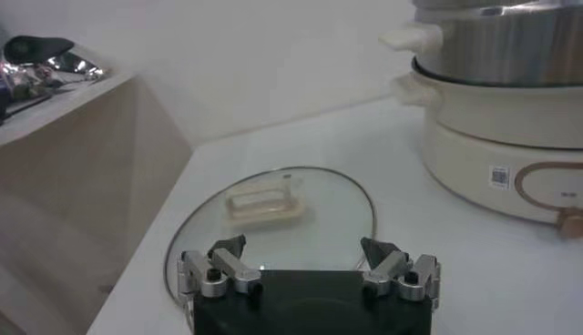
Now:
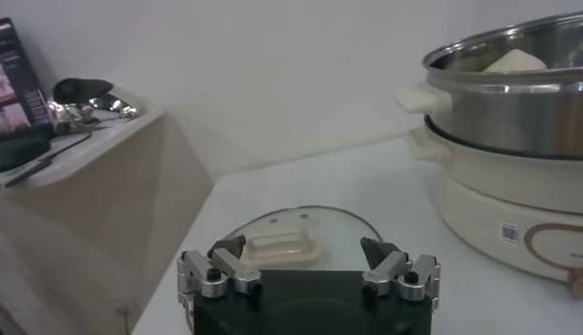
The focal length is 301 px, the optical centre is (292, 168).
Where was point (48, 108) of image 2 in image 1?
[3, 72]
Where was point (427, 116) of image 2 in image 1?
[415, 58]
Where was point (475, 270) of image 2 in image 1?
[463, 219]
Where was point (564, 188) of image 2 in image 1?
[559, 121]
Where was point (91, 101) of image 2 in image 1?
[50, 61]
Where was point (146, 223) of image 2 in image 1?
[124, 196]
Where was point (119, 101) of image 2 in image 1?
[84, 62]
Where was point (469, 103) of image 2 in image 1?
[461, 33]
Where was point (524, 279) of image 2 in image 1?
[512, 224]
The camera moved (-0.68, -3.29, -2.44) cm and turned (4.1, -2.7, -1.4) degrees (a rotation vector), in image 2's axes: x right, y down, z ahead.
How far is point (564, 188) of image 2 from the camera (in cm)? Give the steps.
In image 1: (559, 121)
Lens distortion: small
Corrected for the turn = (559, 121) rotated by (-4.1, 2.7, 1.4) degrees = (584, 148)
Shift in y = 148 - 188 = -40 px
Pixels from centre = 148 - 168 = -20 px
Depth = (focal length × move down - pixels from centre × move ahead) / shift = (301 × (-3.29) - (-20) × (-2.44)) / (-40) = (-990.29 - 48.8) / (-40) = -1039.09 / (-40) = 26.0 cm
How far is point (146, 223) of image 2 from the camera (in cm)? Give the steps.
In image 1: (124, 196)
Lens distortion: small
Corrected for the turn = (124, 196) rotated by (-4.1, 2.7, 1.4) degrees = (140, 213)
Shift in y = 213 - 223 = -10 px
Pixels from centre = 213 - 168 = 45 px
Depth = (focal length × move down - pixels from centre × move ahead) / shift = (301 × (-3.29) - 45 × (-2.44)) / (-10) = (-990.29 - (-109.8)) / (-10) = -880.49 / (-10) = 88.0 cm
